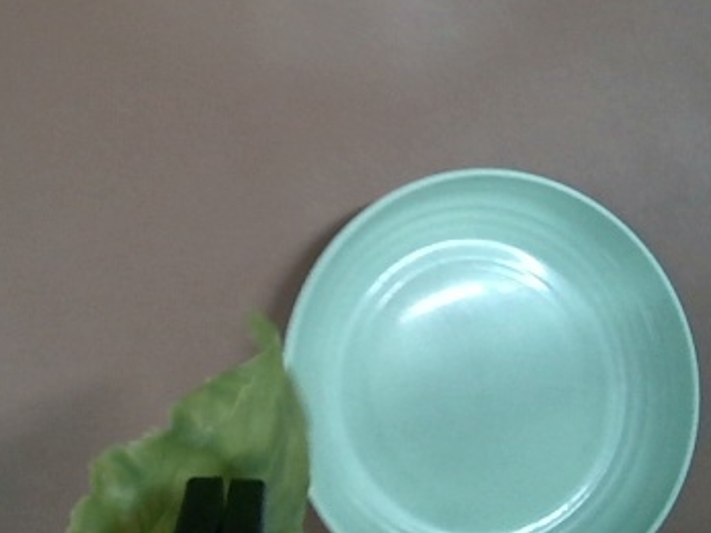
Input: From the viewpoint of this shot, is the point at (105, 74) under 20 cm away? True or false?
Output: False
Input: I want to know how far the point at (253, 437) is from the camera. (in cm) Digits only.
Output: 16.6
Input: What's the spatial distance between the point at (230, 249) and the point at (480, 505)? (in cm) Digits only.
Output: 16.5
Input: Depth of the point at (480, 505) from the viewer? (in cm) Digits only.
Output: 37.3
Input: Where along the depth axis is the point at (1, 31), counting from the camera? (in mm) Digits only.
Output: 355
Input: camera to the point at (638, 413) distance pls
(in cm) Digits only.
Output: 39.7
